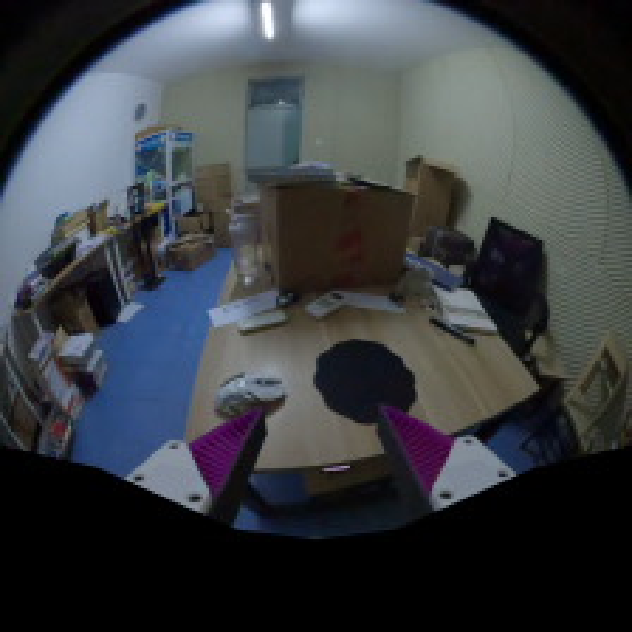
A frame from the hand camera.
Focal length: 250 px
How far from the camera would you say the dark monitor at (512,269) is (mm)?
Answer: 1208
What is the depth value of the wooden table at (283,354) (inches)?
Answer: 20.4
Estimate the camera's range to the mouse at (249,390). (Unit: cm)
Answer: 39.2
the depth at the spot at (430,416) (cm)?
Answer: 39.1
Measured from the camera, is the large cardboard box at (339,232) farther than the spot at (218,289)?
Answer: No
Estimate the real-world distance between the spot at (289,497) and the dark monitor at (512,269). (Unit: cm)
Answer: 179.5
